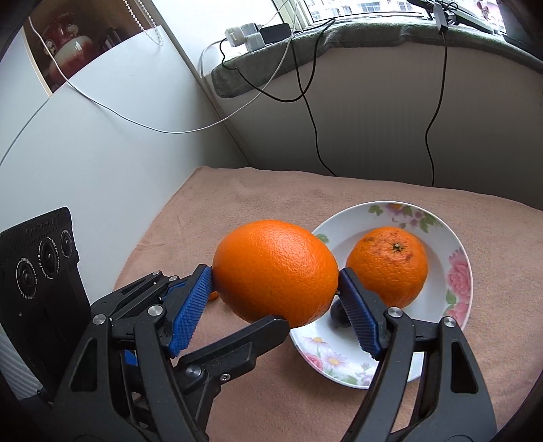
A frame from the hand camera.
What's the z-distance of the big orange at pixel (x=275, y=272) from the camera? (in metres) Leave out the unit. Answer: 0.094
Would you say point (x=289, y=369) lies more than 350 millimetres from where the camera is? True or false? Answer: false
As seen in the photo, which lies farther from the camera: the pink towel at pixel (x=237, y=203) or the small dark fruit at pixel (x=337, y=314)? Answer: pink towel
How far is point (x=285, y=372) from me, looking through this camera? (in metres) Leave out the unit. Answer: 0.161
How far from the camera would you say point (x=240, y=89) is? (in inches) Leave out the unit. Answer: 16.0
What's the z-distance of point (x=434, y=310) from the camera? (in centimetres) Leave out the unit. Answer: 12.9
